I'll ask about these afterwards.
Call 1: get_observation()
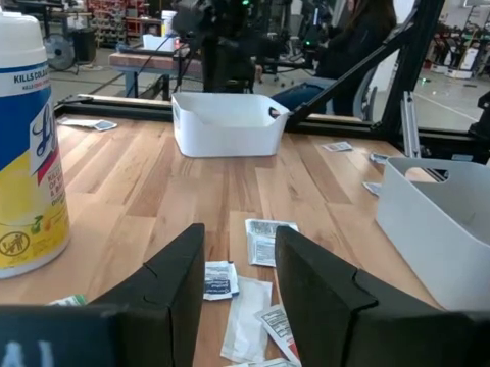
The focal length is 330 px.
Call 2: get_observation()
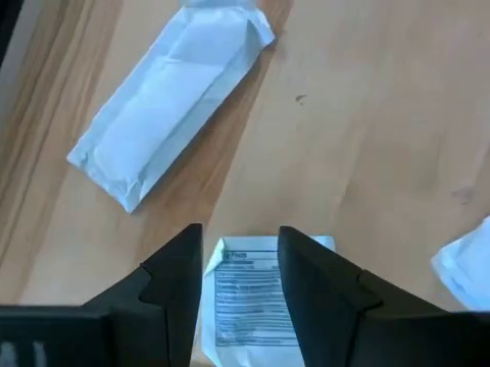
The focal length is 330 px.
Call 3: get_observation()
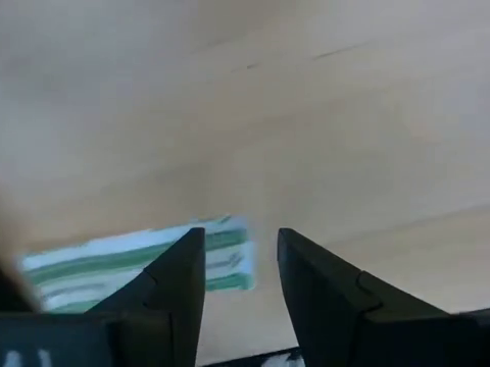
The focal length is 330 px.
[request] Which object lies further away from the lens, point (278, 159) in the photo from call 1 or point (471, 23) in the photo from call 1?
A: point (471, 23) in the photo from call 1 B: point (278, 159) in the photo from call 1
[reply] A
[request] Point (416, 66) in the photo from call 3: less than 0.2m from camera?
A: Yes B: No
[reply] A
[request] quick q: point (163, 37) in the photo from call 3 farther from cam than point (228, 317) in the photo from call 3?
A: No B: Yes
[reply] A
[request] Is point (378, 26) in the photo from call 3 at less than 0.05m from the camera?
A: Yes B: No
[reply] B
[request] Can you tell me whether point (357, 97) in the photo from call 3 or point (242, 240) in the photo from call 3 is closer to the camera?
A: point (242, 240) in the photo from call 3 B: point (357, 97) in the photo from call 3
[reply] B
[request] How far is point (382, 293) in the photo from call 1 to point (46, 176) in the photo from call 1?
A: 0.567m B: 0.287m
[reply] B
